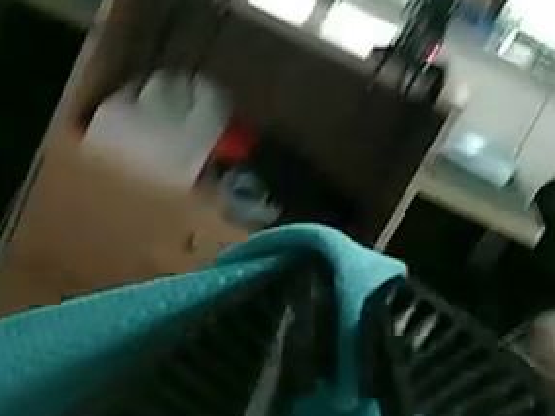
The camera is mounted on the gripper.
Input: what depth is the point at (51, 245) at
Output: 178 cm
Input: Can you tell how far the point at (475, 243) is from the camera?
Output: 214 cm
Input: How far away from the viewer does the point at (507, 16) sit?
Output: 241 cm
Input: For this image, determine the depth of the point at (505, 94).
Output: 244 cm
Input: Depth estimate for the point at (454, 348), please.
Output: 11 cm
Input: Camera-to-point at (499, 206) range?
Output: 196 cm
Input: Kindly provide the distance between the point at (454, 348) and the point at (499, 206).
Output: 191 cm
